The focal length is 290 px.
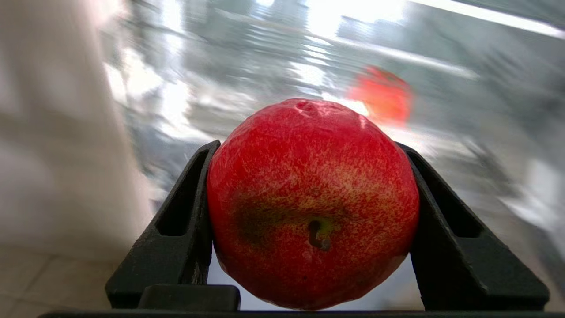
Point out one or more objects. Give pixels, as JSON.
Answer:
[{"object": "red apple", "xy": [313, 200]}]

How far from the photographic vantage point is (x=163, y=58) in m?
0.450

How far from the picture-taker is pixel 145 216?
0.779 metres

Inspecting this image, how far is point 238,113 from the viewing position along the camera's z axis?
0.492 metres
